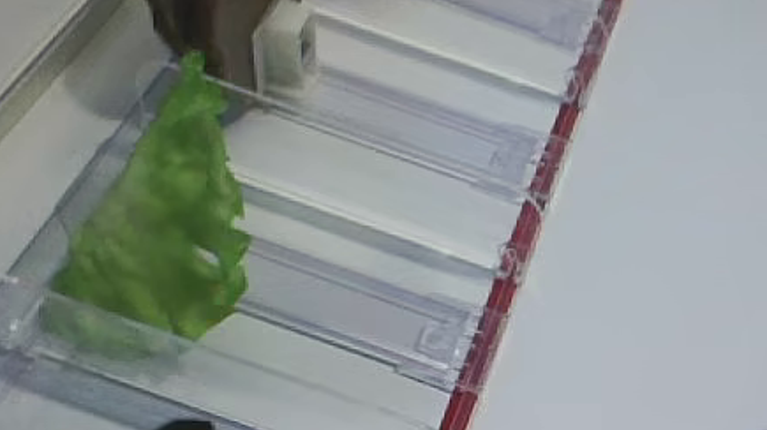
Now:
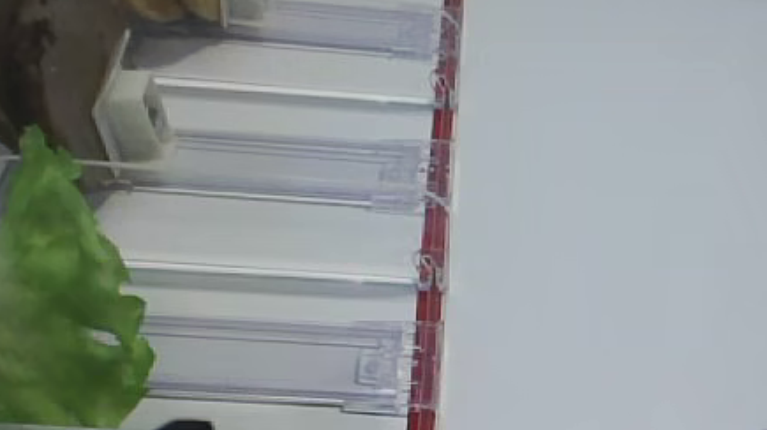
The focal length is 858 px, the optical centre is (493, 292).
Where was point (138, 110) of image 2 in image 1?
[292, 42]
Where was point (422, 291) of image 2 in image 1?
[498, 279]
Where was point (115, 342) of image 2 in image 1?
[217, 264]
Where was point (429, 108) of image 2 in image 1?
[558, 101]
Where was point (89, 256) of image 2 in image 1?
[213, 186]
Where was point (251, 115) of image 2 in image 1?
[393, 66]
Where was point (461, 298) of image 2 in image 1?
[533, 297]
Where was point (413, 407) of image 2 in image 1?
[458, 387]
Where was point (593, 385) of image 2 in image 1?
[630, 415]
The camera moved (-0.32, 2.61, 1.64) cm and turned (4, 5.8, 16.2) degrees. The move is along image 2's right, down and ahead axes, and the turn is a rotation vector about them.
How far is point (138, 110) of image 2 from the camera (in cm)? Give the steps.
In image 1: (292, 42)
Lens distortion: small
With the camera's turn undone = (292, 42) rotated by (-4, -5.8, -16.2) degrees = (148, 177)
Parallax in y = 177 - 110 = 67 px
Pixels from centre = 177 - 292 = -115 px
Depth = (focal length * move down - pixels from centre * move ahead) / parallax = (858 * 2.61 - (-115) * 1.64) / 67 = (2239.38 - (-188.6)) / 67 = 2427.98 / 67 = 36.2 cm
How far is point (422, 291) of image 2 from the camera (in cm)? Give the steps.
In image 1: (498, 279)
Lens distortion: small
With the camera's turn undone = (498, 279) rotated by (-4, -5.8, -16.2) degrees = (417, 350)
Parallax in y = 350 - 291 = 59 px
Pixels from centre = 350 - 292 = 58 px
Depth = (focal length * move down - pixels from centre * move ahead) / parallax = (858 * 2.61 - 58 * 1.64) / 59 = (2239.38 - 95.12) / 59 = 2144.26 / 59 = 36.3 cm
